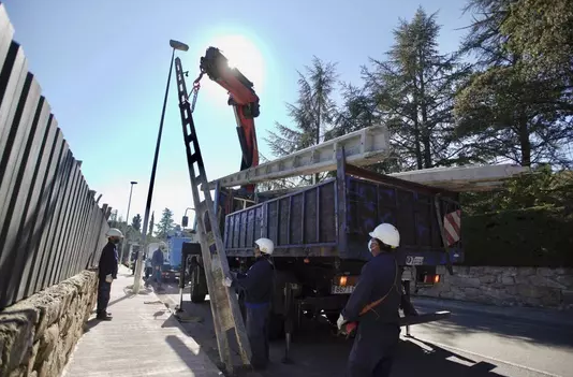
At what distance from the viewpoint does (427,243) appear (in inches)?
234

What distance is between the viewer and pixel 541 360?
5231mm

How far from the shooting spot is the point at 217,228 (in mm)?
5010

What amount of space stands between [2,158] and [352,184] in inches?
160

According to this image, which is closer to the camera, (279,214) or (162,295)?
(279,214)

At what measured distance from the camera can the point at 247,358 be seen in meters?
4.59

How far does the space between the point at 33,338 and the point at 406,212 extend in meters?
5.10

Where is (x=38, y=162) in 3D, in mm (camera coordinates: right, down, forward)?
(-1701, -176, 2352)

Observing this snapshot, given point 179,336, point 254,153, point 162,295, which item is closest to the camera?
point 179,336

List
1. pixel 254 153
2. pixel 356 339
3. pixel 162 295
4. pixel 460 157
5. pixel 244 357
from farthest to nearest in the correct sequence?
pixel 460 157 → pixel 162 295 → pixel 254 153 → pixel 244 357 → pixel 356 339

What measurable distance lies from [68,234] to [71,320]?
1.00 meters

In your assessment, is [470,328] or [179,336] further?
[470,328]

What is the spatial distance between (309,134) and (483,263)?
12300mm

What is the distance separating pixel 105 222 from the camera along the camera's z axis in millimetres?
8918

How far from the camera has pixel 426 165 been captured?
53.9 feet

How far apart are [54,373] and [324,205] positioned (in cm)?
376

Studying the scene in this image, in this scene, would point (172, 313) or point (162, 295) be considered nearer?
point (172, 313)

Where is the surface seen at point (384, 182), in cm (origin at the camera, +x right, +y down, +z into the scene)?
(166, -11, 574)

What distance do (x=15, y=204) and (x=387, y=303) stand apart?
2932 mm

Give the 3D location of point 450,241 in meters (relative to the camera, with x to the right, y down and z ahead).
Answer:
(3.05, 0.98, 6.28)

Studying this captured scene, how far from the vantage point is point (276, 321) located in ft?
20.9

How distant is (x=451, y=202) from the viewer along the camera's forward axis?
21.3 feet

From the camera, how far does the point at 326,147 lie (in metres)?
5.34
